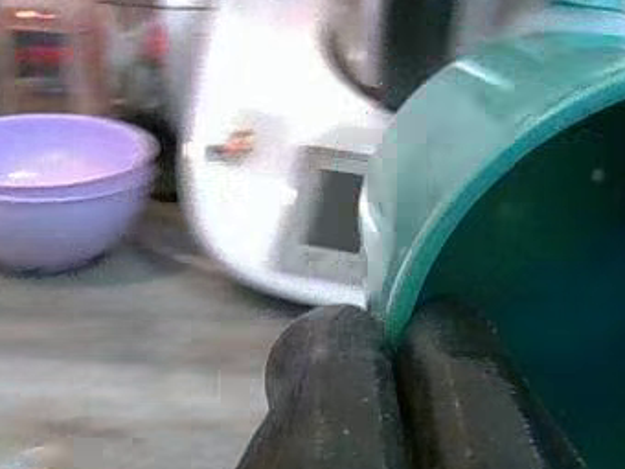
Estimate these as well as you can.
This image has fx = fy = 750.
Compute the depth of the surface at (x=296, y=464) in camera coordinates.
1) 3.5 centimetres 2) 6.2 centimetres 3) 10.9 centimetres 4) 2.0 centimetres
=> 2) 6.2 centimetres
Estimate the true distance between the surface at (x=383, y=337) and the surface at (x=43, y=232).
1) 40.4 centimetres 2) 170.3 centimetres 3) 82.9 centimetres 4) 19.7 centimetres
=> 1) 40.4 centimetres
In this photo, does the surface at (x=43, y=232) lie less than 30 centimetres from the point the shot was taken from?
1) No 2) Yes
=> 1) No
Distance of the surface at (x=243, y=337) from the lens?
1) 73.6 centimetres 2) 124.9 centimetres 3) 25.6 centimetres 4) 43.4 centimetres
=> 4) 43.4 centimetres
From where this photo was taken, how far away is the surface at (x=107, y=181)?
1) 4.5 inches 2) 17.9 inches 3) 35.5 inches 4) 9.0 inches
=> 2) 17.9 inches
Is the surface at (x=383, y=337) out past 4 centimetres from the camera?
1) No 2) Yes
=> 2) Yes
